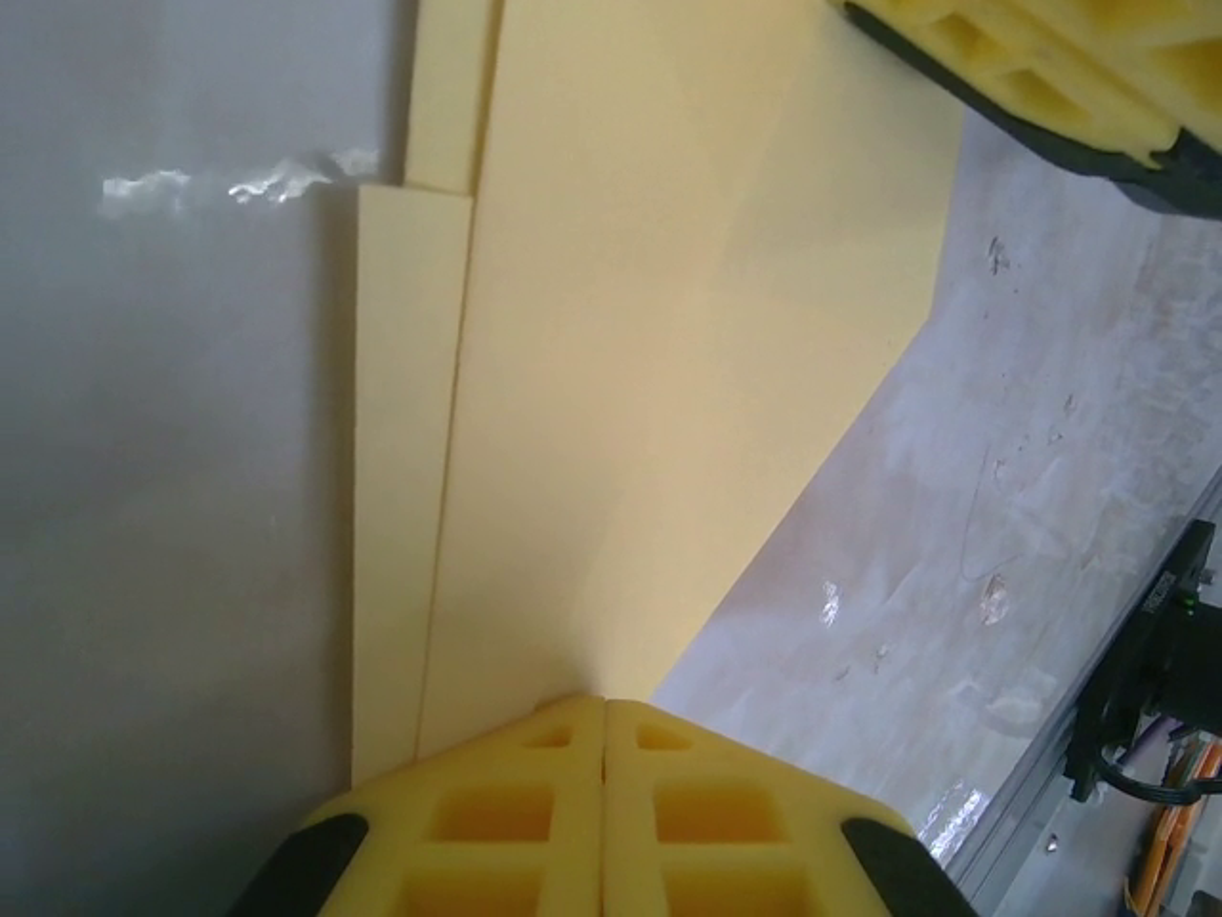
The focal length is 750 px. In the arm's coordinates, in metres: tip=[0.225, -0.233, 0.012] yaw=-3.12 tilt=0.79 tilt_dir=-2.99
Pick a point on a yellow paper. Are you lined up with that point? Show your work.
Yellow paper: pixel (631, 383)
Spot straight below the gripper: (596, 733)
Offset right in the image ≈ 0.006 m
Offset up in the image ≈ 0.045 m
Image right, in the arm's axes = (cos(yaw), sin(yaw)) = (cos(-3.12), sin(-3.12)) = (-1.000, -0.022)
Image up, in the arm's axes = (-sin(yaw), cos(yaw)) = (0.022, -1.000)
Move = offset right × image right + offset up × image up = 0.006 × (-1.000, -0.022) + 0.045 × (0.022, -1.000) = (-0.005, -0.045) m
Target = tip + move = (0.225, -0.233) + (-0.005, -0.045) = (0.220, -0.278) m
Length of the move = √((-0.005)² + (-0.045)²) = 0.045 m
Lined up (within 0.02 m)? 0.045 ≥ 0.02, so no
